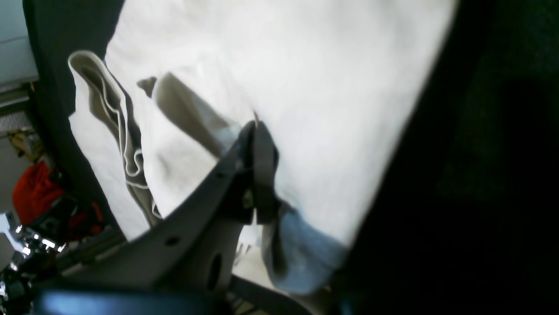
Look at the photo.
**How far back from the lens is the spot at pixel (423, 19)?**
The spot at pixel (423, 19) lies at roughly 0.063 meters from the camera.

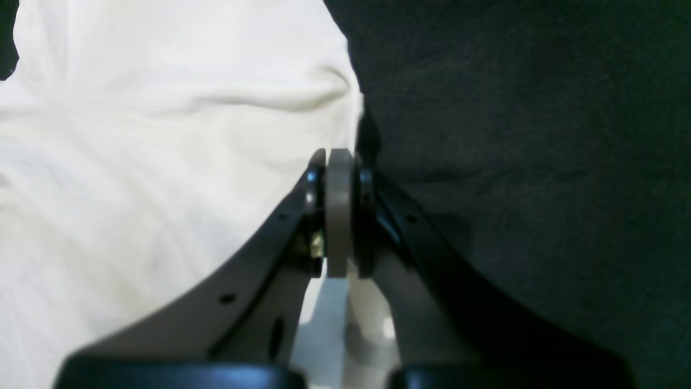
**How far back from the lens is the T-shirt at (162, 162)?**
The T-shirt at (162, 162) lies at roughly 0.159 meters from the camera.

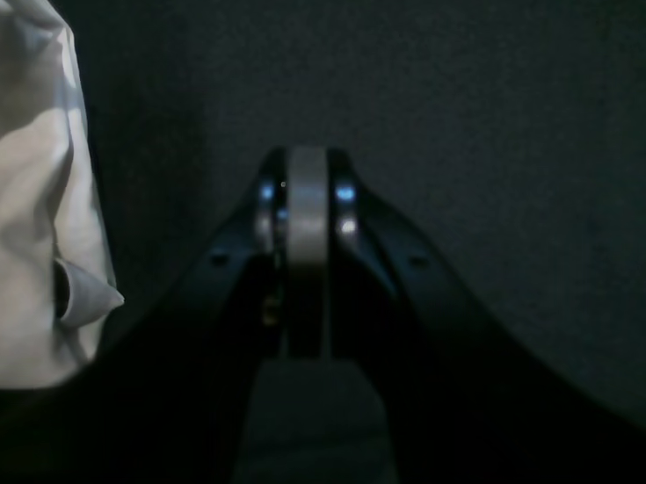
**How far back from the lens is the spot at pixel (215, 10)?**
The spot at pixel (215, 10) lies at roughly 0.192 meters from the camera.

